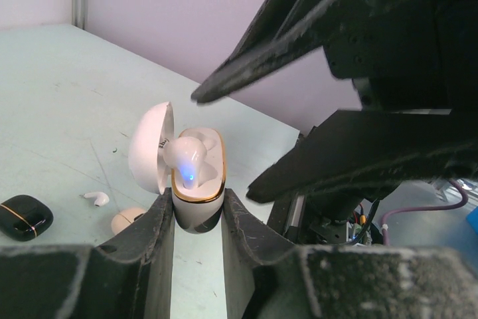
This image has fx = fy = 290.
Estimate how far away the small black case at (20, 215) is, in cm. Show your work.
Physical size ≈ 5.1 cm
Opposite edges: (5, 200), (39, 234)
Size in pixels = √((39 − 5)² + (234 − 200)²) = 48 px
Distance = focal length × physical size / size in pixels = 290 × 5.1 / 48 = 30.8 cm
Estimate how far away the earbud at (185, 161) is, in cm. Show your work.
Physical size ≈ 1.6 cm
Opposite edges: (162, 155), (201, 165)
Size in pixels = √((201 − 162)² + (165 − 155)²) = 40 px
Distance = focal length × physical size / size in pixels = 290 × 1.6 / 40 = 11.6 cm
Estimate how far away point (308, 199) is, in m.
0.455
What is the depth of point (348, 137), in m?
0.128
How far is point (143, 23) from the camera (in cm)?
76.1
